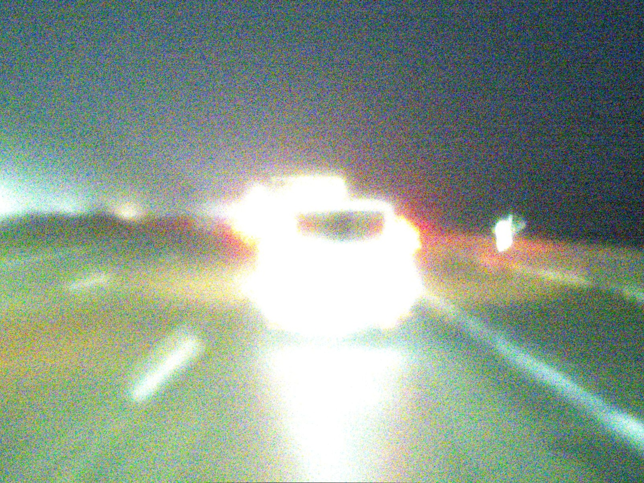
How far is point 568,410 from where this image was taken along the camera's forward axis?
11.3m

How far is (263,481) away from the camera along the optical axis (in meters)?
8.22

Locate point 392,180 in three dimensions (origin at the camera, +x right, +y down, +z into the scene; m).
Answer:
(0.81, -0.69, 15.91)

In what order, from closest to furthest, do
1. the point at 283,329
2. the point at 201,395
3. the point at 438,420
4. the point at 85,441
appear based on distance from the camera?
the point at 85,441
the point at 438,420
the point at 201,395
the point at 283,329

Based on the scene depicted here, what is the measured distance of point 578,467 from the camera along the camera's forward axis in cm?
871

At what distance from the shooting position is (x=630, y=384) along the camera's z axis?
42.8ft

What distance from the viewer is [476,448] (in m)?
9.31

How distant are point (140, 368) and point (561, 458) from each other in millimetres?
6191

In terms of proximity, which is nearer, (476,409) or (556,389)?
(476,409)

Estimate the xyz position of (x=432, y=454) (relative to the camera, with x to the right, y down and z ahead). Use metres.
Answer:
(0.73, 1.40, 9.15)

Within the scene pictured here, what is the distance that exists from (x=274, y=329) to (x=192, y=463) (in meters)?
7.25

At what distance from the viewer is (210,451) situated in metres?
9.13

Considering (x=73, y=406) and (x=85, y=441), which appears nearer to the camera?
(x=85, y=441)

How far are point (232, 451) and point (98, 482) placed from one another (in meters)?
1.35

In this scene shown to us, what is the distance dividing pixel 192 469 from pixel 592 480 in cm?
242

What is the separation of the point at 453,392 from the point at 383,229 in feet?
11.3

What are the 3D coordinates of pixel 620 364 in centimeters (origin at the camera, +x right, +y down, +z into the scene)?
(327, 134, 1521)

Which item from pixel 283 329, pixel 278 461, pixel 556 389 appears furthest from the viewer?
pixel 283 329

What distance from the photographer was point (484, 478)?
329 inches

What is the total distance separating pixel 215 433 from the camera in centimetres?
995

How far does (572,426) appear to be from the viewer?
1066cm

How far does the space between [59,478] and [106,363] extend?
6508 millimetres

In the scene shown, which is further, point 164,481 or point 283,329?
point 283,329
